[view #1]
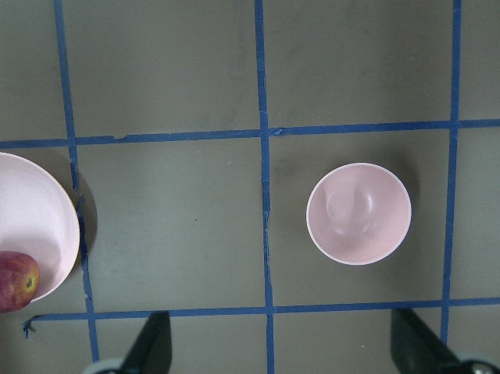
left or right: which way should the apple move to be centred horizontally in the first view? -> right
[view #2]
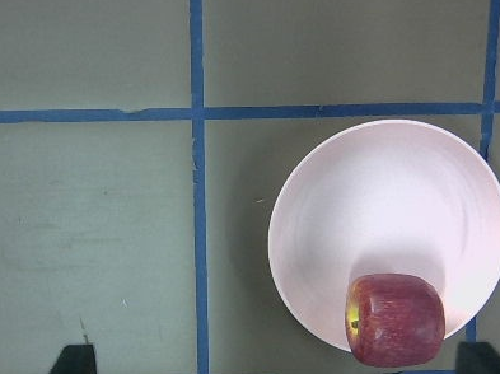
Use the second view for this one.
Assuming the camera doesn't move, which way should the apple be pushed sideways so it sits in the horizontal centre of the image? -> left
